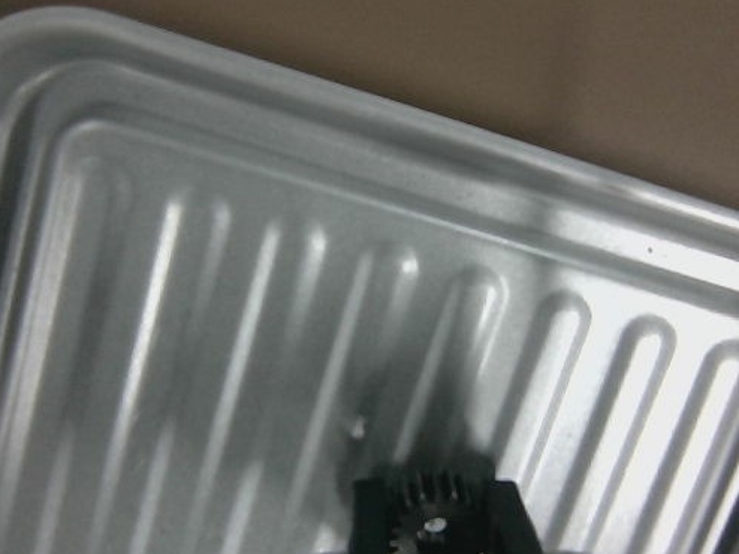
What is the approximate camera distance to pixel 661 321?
0.150 meters

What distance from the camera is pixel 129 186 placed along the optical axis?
0.140m

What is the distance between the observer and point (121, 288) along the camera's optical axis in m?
0.143

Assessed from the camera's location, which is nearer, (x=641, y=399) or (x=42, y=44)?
(x=42, y=44)

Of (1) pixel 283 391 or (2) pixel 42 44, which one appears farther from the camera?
(1) pixel 283 391

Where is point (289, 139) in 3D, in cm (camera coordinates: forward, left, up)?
(13.9, 1.6, 2.7)

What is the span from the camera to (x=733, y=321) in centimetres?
15.1

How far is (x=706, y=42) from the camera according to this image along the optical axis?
140mm

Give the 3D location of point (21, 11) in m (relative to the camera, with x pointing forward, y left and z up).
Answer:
(0.133, 0.066, 0.051)

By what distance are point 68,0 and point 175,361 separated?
74mm

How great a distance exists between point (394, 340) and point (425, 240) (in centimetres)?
2.2

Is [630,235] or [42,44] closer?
[42,44]

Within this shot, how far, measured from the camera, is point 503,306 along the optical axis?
148 mm

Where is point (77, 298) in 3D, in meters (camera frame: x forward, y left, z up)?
(0.143, 0.060, -0.004)

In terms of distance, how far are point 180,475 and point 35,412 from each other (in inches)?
1.30

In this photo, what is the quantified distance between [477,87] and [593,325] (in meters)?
0.056

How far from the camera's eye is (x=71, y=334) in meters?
0.145

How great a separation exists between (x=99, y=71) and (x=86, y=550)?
0.102 m

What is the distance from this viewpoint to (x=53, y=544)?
0.504 feet

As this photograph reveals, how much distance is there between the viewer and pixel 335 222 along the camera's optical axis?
143 mm

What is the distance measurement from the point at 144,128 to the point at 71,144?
15mm
